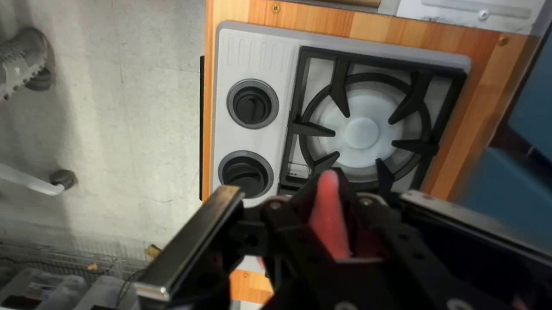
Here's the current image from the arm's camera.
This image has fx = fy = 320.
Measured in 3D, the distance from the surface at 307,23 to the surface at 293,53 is 2.8 cm.
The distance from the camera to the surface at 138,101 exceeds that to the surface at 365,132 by 65.9 cm.
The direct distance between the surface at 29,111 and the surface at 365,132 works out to 113.2 cm.
